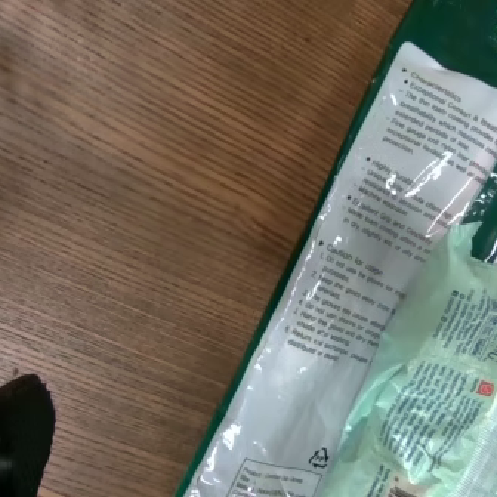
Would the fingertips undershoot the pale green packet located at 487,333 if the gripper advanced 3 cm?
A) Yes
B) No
A

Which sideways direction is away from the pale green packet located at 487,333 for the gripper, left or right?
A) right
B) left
B

